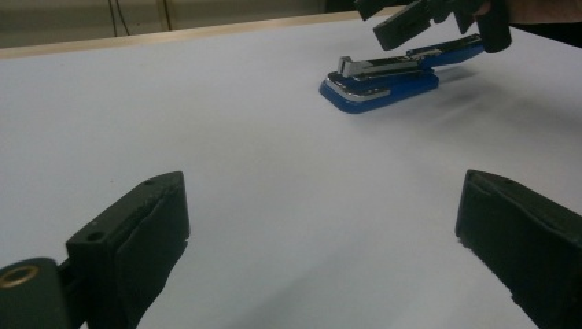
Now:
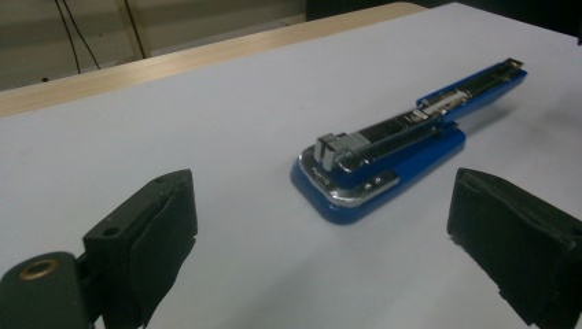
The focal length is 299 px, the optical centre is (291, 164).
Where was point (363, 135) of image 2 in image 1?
[368, 61]
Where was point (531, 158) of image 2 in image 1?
[483, 97]
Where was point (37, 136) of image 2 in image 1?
[149, 58]
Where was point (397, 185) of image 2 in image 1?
[389, 96]
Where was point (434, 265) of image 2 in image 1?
[407, 135]
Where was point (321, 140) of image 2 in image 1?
[343, 58]
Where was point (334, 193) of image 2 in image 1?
[348, 93]
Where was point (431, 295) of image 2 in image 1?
[403, 145]
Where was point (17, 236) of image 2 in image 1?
[154, 101]
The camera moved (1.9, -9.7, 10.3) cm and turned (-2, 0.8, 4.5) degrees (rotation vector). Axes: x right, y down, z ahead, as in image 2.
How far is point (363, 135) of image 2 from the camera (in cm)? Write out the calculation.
Match in image 1: (368, 61)
Lens distortion: small
Without the rotation = (368, 61) rotated by (2, -0.8, -4.5) degrees = (356, 44)
Disparity in y = 44 − 135 = -91 px
Pixels from centre = 44 − 164 = -120 px
Depth = (focal length × move down − pixels from centre × move ahead) / disparity = (299 × (-9.7) − (-120) × 10.3) / (-91) = (-2900.3 − (-1236)) / (-91) = -1664.3 / (-91) = 18.3 cm
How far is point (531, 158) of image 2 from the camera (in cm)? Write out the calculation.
Match in image 1: (483, 97)
Lens distortion: small
Without the rotation = (483, 97) rotated by (2, -0.8, -4.5) degrees = (473, 72)
Disparity in y = 72 − 158 = -86 px
Pixels from centre = 72 − 164 = -92 px
Depth = (focal length × move down − pixels from centre × move ahead) / disparity = (299 × (-9.7) − (-92) × 10.3) / (-86) = (-2900.3 − (-947.6)) / (-86) = -1952.7 / (-86) = 22.7 cm
